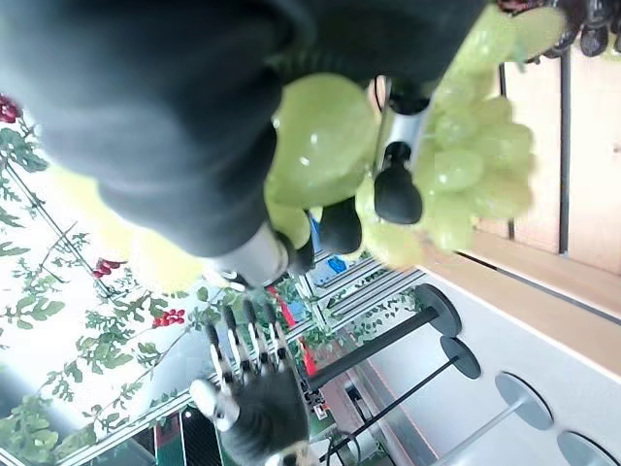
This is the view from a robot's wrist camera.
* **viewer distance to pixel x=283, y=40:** 61 millimeters
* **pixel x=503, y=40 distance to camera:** 158 millimeters
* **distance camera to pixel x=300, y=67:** 86 millimeters
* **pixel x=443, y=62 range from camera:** 78 millimeters
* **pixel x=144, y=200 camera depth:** 60 millimeters
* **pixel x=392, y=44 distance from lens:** 73 millimeters
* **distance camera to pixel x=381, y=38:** 72 millimeters
